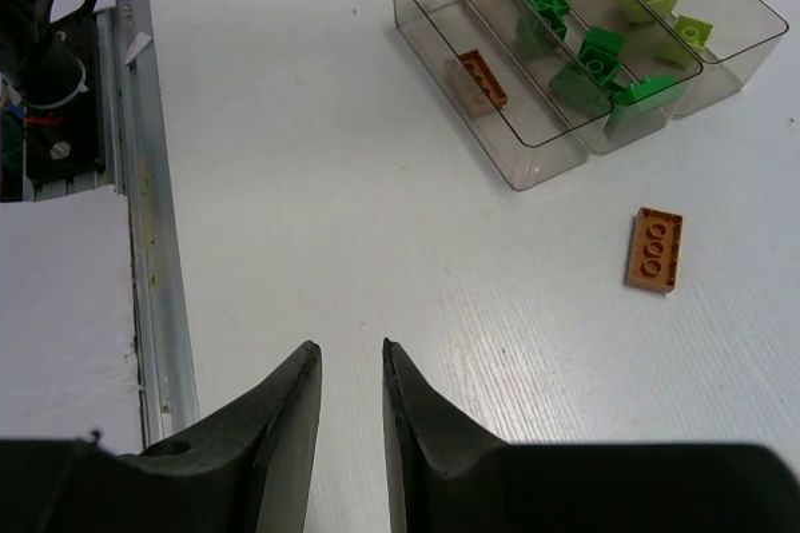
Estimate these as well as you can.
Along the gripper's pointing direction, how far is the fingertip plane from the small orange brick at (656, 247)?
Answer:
7.9in.
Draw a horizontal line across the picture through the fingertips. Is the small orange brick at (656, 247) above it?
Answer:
Yes.
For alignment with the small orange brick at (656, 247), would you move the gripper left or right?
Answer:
Right.
